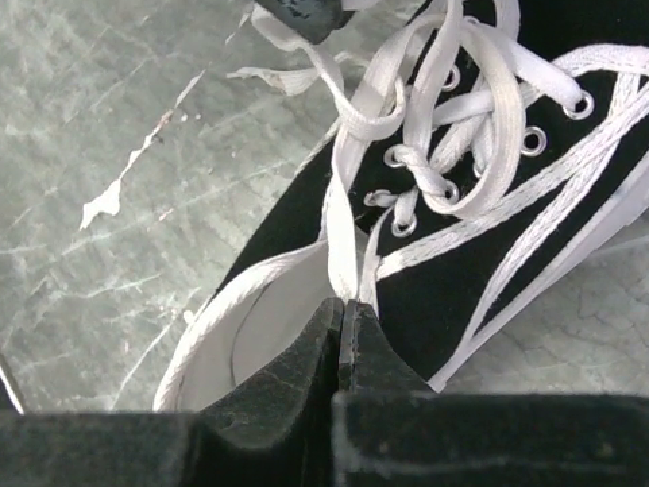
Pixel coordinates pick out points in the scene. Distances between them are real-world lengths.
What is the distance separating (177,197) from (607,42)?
205 millimetres

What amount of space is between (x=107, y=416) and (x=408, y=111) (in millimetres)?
142

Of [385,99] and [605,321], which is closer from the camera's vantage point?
[385,99]

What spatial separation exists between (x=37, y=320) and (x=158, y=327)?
0.315 feet

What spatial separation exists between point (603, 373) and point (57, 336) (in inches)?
11.26

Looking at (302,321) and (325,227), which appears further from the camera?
(302,321)

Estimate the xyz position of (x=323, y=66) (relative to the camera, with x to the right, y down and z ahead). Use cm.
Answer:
(0.0, -5.2, 17.3)

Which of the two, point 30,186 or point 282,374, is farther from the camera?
point 30,186

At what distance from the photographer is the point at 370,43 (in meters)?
0.238

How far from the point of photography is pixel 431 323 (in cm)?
16.5

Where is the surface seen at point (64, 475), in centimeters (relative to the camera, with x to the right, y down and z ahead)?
(-1.5, 1.3, 3.4)

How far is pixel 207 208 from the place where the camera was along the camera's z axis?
28.3cm

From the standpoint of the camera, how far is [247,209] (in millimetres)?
271

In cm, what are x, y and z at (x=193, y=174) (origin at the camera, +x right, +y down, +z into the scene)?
(-6.2, -3.3, 28.7)

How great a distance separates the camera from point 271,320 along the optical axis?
0.627 ft

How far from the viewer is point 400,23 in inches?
9.10

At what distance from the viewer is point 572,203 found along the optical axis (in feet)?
0.520

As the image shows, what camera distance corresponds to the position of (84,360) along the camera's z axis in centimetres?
32.9

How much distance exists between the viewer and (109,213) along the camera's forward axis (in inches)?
12.46

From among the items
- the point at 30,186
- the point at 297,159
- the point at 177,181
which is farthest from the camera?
the point at 30,186

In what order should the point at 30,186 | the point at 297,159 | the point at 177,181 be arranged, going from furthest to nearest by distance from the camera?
the point at 30,186
the point at 177,181
the point at 297,159

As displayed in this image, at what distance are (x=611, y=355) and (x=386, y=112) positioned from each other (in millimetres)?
114

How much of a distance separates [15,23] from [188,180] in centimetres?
16.5
